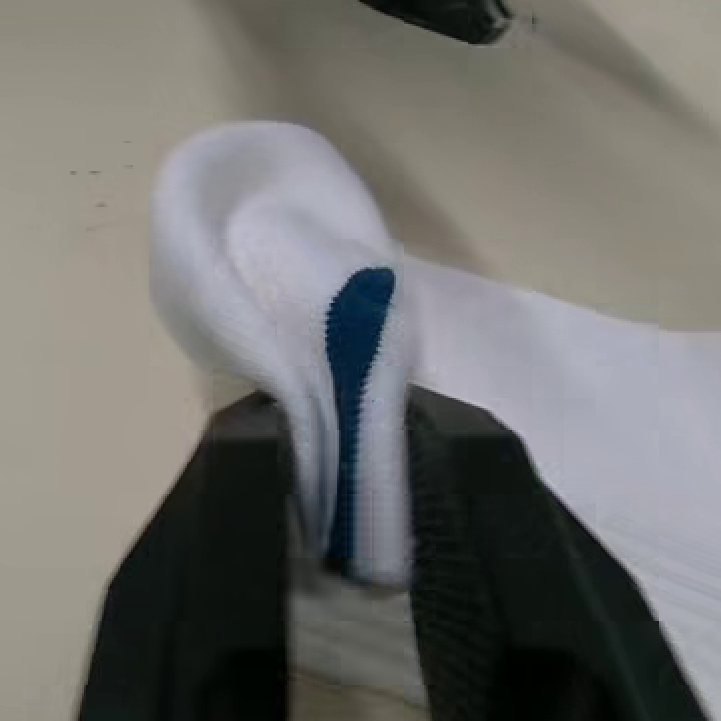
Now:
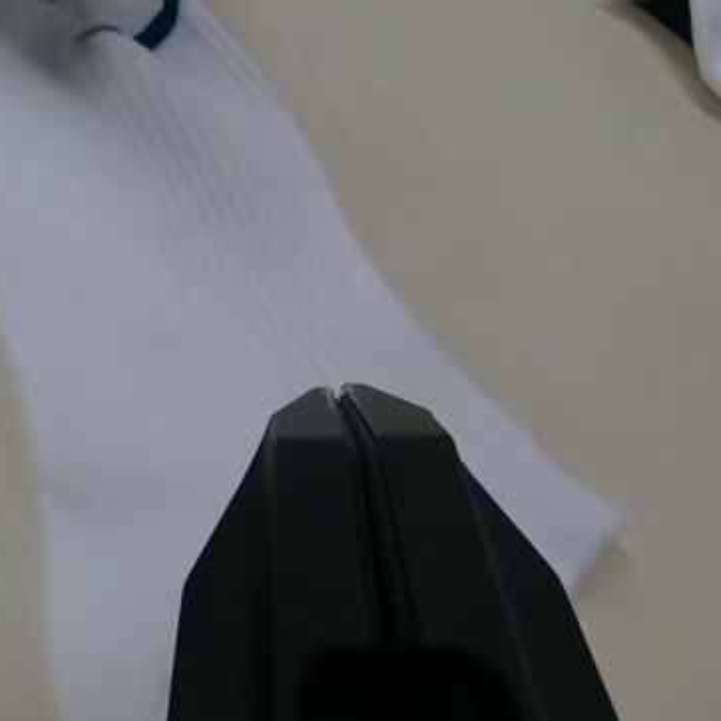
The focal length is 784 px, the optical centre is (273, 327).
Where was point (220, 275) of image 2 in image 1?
hidden
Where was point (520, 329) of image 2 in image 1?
out of view
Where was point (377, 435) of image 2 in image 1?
on the gripper
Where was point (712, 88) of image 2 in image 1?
out of view
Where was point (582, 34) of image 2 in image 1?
out of view
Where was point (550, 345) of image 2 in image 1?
out of view
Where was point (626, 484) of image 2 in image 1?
out of view
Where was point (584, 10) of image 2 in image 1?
out of view
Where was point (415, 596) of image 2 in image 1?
on the gripper
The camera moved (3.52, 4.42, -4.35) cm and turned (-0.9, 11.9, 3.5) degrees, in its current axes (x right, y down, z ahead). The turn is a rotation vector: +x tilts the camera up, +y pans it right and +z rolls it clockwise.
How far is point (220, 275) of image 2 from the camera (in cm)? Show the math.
Same point in image 1: hidden, so can't triangulate
Depth ≈ 16.2 cm
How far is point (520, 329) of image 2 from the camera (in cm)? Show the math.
Same point in image 1: out of view, so can't triangulate
Depth ≈ 17.4 cm
